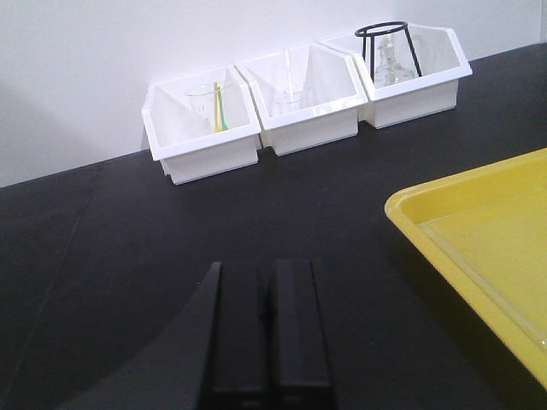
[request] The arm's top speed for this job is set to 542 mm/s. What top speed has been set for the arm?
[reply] 542 mm/s
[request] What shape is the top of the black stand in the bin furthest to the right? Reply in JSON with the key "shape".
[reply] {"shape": "ring"}
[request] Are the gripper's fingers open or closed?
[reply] The gripper looks closed, or very nearly so.
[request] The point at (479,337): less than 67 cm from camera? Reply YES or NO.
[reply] YES
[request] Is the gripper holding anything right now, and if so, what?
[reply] Nothing
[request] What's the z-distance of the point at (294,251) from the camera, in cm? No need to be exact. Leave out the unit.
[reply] 42
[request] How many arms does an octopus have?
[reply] An octopus has eight arms.
